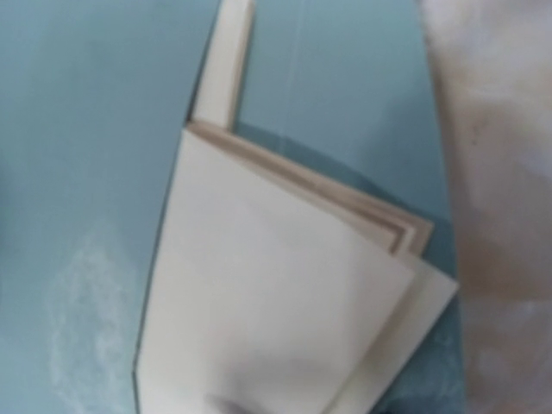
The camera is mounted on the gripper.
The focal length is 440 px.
* **the spot at [138, 240] observed depth:** 0.11 m.
* **the spot at [424, 350] camera range:** 0.09 m.
* **depth to the spot at [231, 330]:** 0.10 m.
* **more remote of the spot at [59, 215] and the spot at [470, 367]:** The spot at [59, 215].
* **the spot at [112, 126] camera distance:** 0.10 m.
* **the spot at [306, 158] camera range:** 0.09 m.
